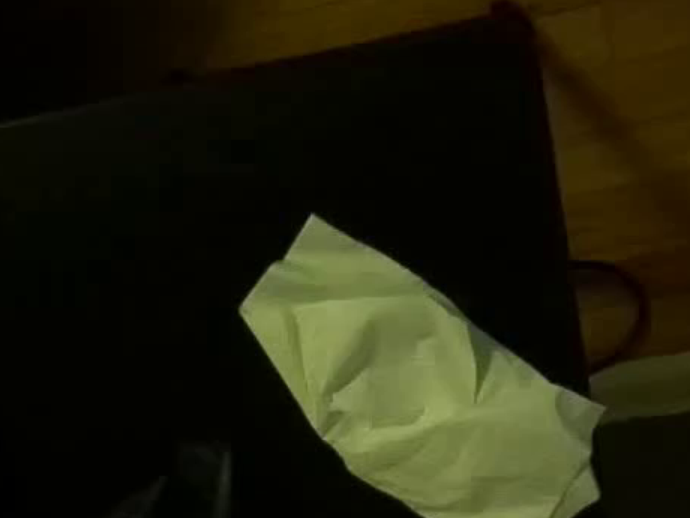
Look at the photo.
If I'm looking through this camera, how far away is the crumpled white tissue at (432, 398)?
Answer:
613 mm
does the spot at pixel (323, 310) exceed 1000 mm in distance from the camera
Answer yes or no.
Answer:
no
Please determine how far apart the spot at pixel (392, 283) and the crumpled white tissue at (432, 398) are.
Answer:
69 mm
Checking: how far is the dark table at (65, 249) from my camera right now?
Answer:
639 mm
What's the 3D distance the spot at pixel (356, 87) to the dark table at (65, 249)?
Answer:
194 mm
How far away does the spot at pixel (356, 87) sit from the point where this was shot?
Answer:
592 mm
